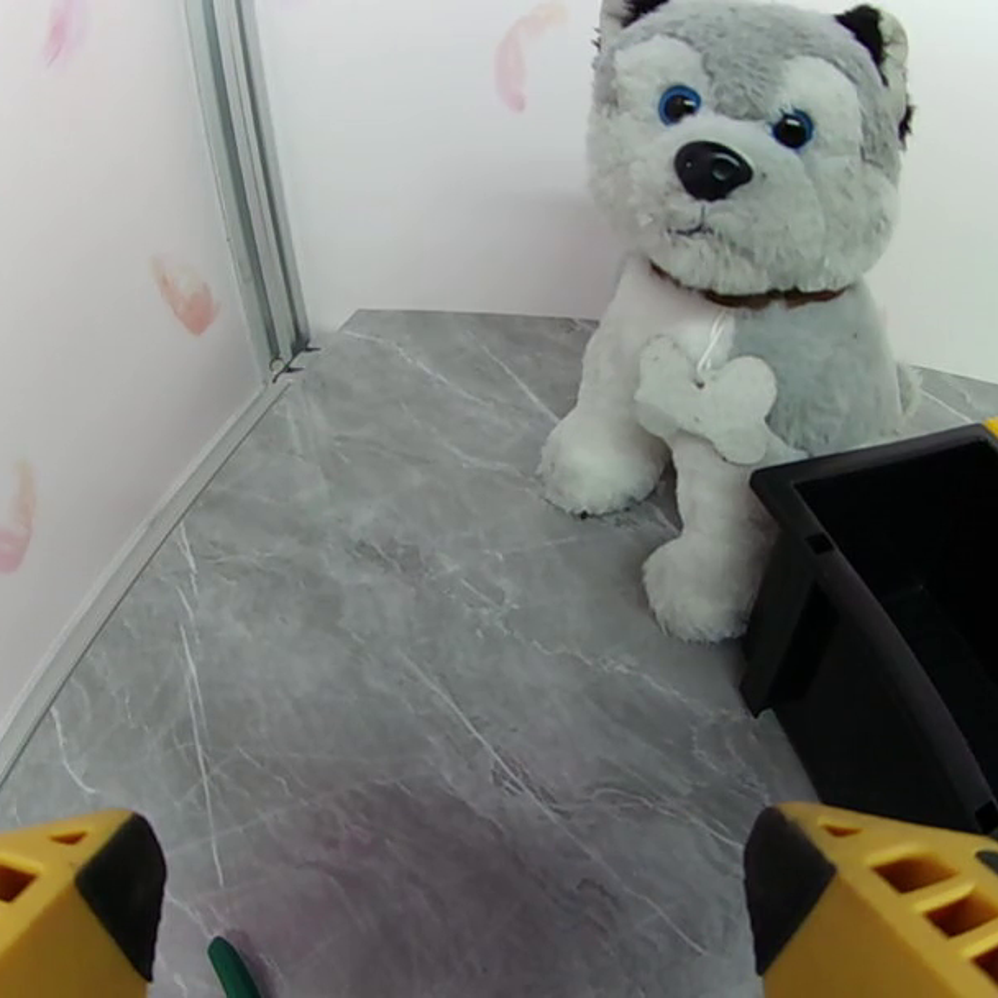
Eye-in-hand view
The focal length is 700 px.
Operator: Would you say the black bin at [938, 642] is less than 4 in from the gripper's fingertips? Format: JSON
Robot: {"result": false}
